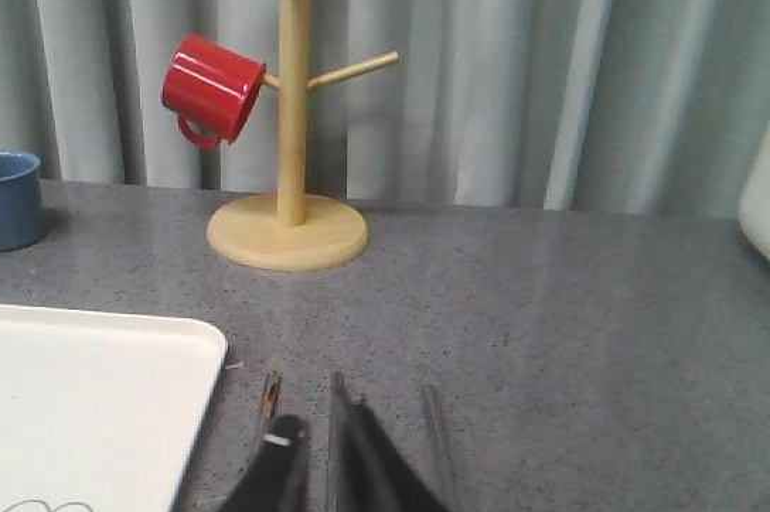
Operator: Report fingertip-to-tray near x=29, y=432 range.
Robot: 33 cm.
